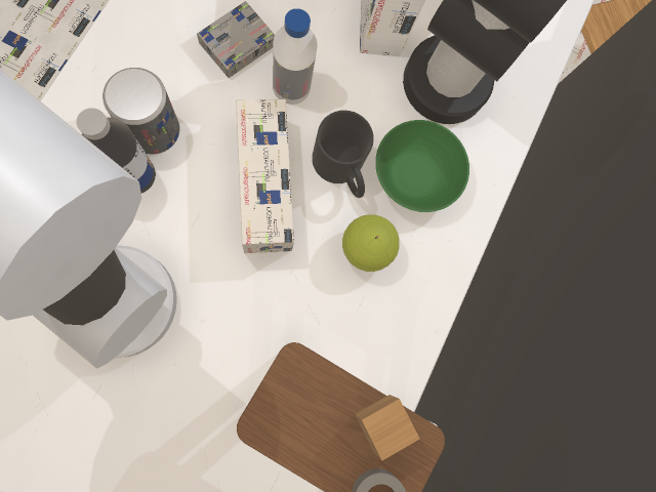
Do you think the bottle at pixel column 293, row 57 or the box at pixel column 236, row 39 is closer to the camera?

bottle

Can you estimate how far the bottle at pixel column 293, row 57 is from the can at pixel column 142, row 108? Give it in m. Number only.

0.192

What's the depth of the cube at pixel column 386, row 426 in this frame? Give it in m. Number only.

0.506

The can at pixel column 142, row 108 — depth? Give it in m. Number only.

0.634

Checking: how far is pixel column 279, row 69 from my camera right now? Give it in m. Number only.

0.689

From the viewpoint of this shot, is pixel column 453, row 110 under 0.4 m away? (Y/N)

N

